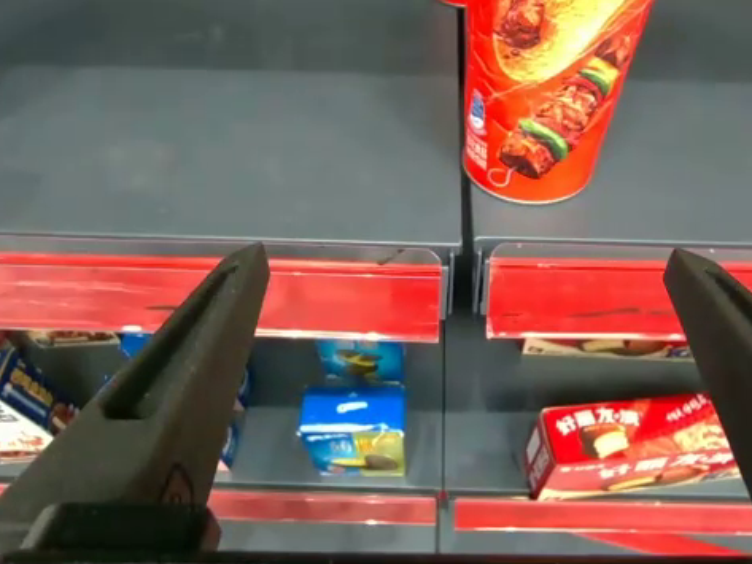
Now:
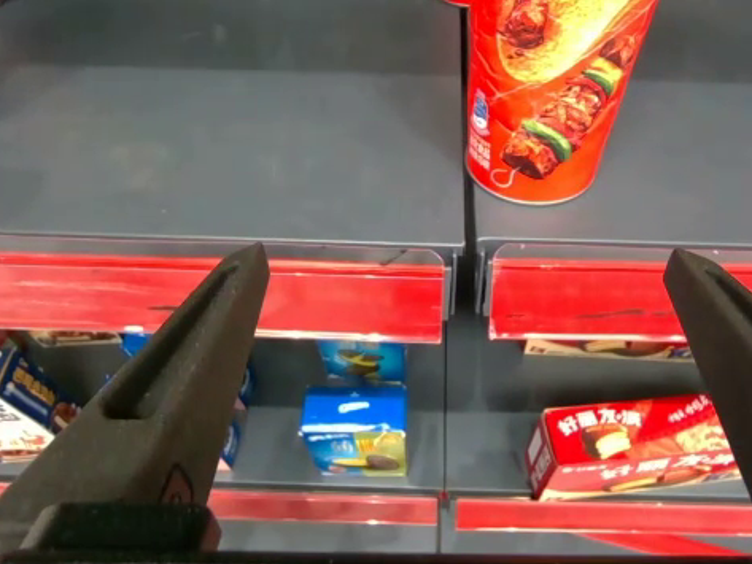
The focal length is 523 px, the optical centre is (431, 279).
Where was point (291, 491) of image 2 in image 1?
[290, 491]
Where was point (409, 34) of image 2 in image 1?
[406, 34]
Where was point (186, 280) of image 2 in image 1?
[186, 280]
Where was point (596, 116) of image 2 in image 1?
[593, 116]
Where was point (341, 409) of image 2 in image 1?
[339, 409]
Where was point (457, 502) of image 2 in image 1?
[455, 502]
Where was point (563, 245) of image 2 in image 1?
[560, 244]
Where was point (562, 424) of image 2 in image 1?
[560, 424]
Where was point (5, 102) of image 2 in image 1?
[3, 103]
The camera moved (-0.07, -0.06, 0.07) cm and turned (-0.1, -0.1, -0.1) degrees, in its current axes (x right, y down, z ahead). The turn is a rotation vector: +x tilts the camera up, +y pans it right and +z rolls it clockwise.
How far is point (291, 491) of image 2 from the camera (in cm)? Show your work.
In image 1: (290, 491)
Lens distortion: small
With the camera's turn undone = (290, 491) rotated by (0.1, 0.1, 0.1) degrees = (291, 490)
Parallax in y = 490 - 491 = -1 px, too small to triangulate
Depth by eye ≈ 49.0 cm
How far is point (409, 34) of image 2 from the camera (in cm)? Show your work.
In image 1: (406, 34)
Lens distortion: small
With the camera's turn undone = (406, 34) rotated by (0.1, 0.1, 0.1) degrees = (407, 33)
Parallax in x = 407 - 409 = -2 px, too small to triangulate
Depth by eye ≈ 34.0 cm
